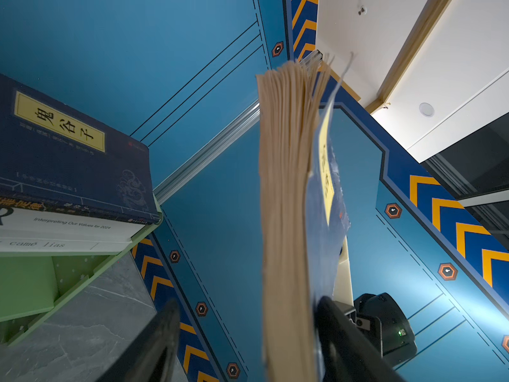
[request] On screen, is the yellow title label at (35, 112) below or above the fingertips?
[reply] above
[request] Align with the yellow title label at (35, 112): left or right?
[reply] left
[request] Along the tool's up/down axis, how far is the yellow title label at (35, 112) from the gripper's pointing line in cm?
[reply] up 5.3
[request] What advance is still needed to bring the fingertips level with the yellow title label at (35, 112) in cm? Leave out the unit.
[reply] 18.0
